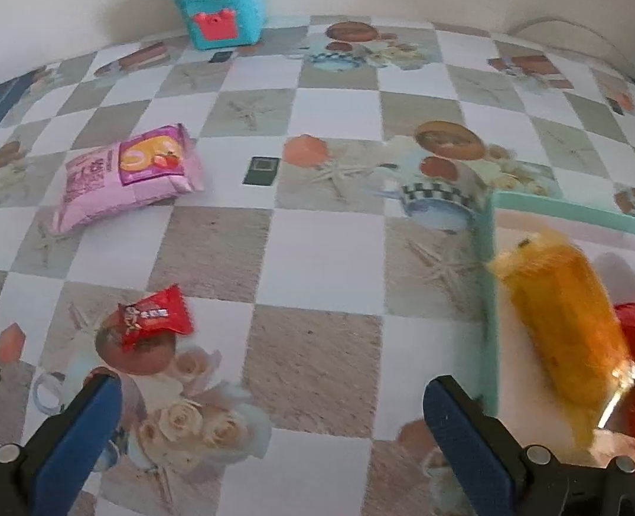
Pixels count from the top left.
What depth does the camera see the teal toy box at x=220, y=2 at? 264 millimetres, roughly.
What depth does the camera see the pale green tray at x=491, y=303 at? 161 millimetres, roughly.
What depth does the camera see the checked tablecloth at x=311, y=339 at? 176 millimetres, roughly.
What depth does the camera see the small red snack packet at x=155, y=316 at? 171 millimetres, roughly.
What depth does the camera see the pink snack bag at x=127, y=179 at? 193 millimetres, roughly.
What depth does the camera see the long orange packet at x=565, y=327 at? 137 millimetres, roughly.
